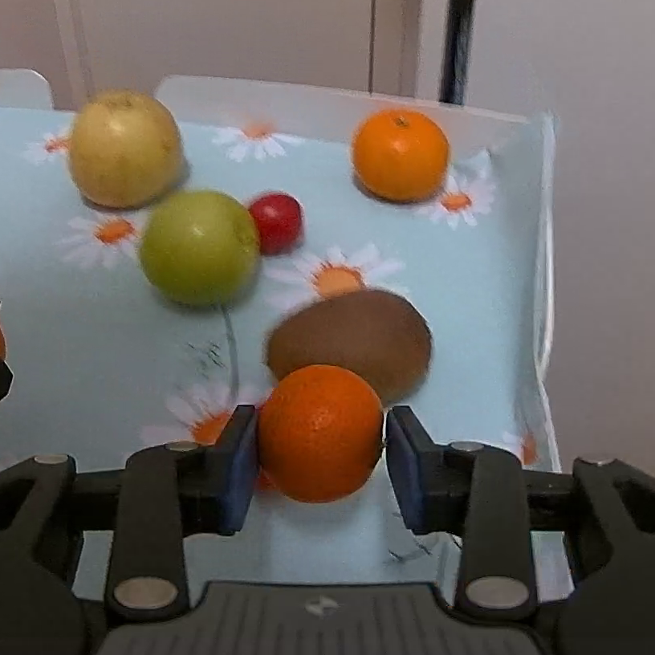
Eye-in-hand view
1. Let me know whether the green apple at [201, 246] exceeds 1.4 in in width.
yes
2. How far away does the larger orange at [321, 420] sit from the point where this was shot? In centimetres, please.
12.9
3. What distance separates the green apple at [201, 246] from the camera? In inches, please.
10.2
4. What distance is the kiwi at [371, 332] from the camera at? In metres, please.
0.228
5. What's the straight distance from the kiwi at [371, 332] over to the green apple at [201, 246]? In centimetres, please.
8.6
